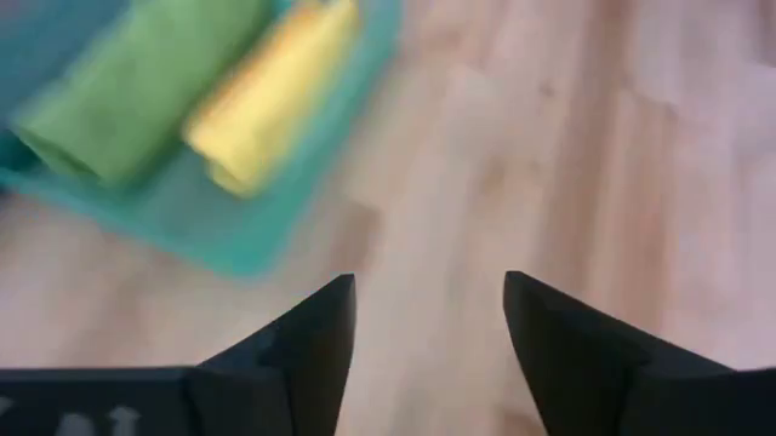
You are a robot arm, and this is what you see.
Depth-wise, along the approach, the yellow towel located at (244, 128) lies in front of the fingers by 14.3 cm.
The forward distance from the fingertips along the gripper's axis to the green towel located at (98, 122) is 12.8 cm.
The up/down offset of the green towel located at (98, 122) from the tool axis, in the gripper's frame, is 3.3 cm up.
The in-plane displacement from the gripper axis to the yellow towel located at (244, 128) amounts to 9.9 cm left and 2.8 cm up.
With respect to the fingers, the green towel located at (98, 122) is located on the left.
